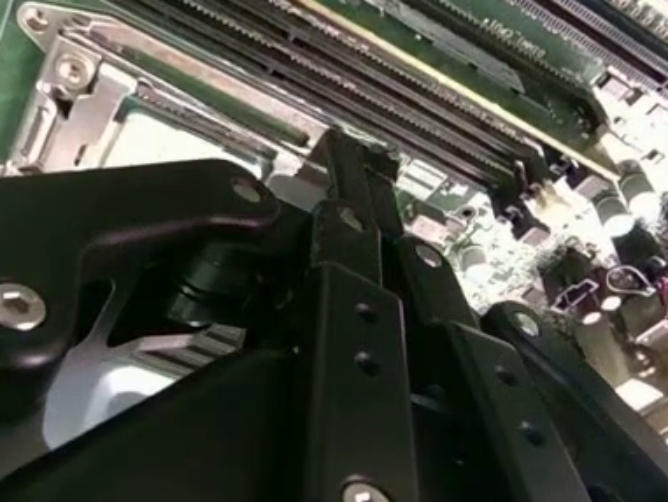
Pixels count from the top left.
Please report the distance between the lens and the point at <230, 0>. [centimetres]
About 15cm.

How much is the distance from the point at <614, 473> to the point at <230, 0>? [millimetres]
My estimate is 119mm.

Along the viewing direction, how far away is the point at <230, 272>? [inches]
4in or so.

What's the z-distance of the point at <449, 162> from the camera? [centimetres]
It's roughly 19cm from the lens.

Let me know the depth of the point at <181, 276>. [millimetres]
Depth: 104mm.

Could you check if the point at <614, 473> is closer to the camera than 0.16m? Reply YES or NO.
YES

